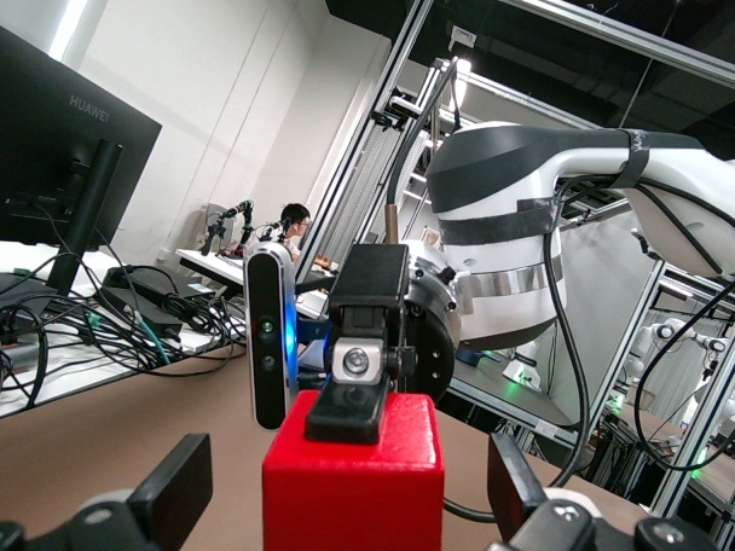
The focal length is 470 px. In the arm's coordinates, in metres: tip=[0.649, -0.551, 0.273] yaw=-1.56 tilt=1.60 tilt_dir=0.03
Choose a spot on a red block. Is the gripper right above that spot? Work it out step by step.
Red block: pixel (333, 497)
Spot straight below the gripper: (351, 443)
Gap right in the picture: about -0.002 m
Gap up in the picture: about -0.035 m
Picture right, in the arm's axes = (cos(yaw), sin(yaw)) = (cos(-1.56), sin(-1.56)) = (0.011, -1.000)
Picture up, in the arm's axes = (-sin(yaw), cos(yaw)) = (1.000, 0.011)
Move = gap right * picture right + gap up * picture up = -0.002 * (0.011, -1.000) + (-0.035) * (1.000, 0.011) = (-0.035, 0.002) m
Goal = tip + move = (0.649, -0.551) + (-0.035, 0.002) = (0.614, -0.549) m
Length of the move = sqrt((-0.035)^2 + 0.002^2) = 0.035 m
Lined up (within 0.02 m)? 0.035 >= 0.02, so no
